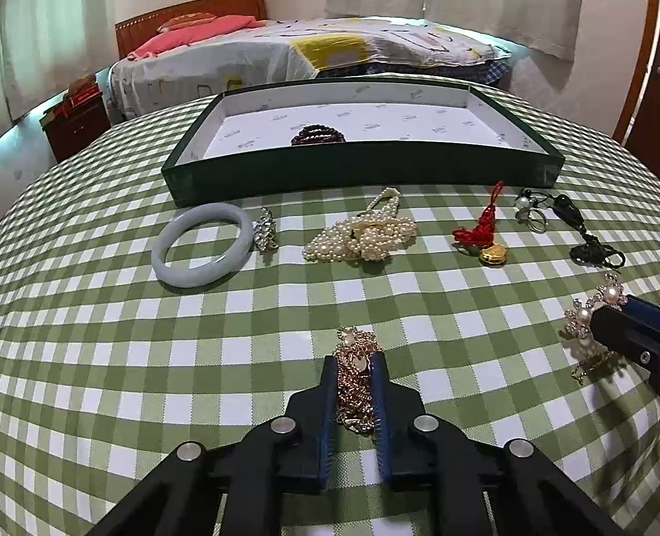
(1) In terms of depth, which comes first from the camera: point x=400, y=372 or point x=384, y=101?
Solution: Point x=400, y=372.
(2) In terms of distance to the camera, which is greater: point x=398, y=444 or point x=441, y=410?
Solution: Point x=441, y=410.
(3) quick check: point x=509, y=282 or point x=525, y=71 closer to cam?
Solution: Point x=509, y=282.
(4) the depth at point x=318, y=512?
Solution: 3.4 inches.
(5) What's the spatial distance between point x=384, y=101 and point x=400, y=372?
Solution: 13.8 inches.
